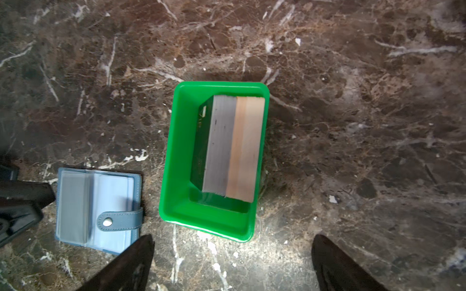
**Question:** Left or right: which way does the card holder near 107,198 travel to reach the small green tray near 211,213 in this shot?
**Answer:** Right

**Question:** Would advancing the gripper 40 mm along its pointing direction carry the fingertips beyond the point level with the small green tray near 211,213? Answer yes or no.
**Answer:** No

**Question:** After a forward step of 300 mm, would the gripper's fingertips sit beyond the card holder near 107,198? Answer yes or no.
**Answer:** Yes

